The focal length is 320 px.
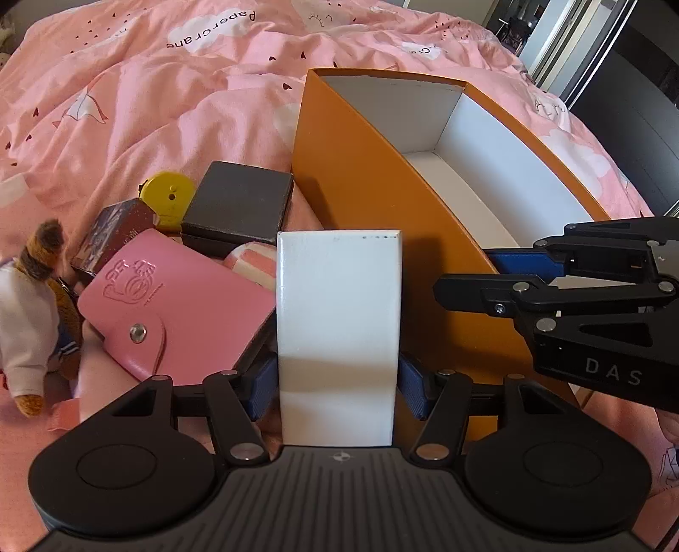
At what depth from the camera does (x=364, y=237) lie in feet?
0.41

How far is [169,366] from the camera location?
0.397 ft

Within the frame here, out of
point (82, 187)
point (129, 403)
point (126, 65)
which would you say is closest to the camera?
point (129, 403)

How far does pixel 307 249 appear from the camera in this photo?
0.12 m

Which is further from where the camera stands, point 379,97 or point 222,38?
point 222,38

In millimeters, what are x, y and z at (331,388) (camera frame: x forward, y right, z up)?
(127, -4, -41)

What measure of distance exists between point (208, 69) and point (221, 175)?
24.1cm

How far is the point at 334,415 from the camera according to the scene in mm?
128

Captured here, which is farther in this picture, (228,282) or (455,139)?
(455,139)

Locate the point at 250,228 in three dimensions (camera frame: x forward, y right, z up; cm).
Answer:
(19.2, -5.6, 3.7)

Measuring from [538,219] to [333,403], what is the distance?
11.15 inches

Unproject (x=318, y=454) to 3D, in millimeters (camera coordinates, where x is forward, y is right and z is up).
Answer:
(61, -5, -35)

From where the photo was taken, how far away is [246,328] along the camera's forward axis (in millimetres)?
135

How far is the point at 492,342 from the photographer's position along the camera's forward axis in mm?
145

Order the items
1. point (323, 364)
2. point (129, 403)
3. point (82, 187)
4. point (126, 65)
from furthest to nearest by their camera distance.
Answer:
point (126, 65) → point (82, 187) → point (323, 364) → point (129, 403)

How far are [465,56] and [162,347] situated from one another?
2.937ft

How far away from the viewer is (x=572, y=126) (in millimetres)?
478

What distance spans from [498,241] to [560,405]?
271 mm

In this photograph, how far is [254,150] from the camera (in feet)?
0.83

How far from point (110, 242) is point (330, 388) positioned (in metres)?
0.14

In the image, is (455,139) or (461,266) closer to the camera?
(461,266)

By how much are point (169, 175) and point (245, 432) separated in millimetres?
214

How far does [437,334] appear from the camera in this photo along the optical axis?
17.9 centimetres
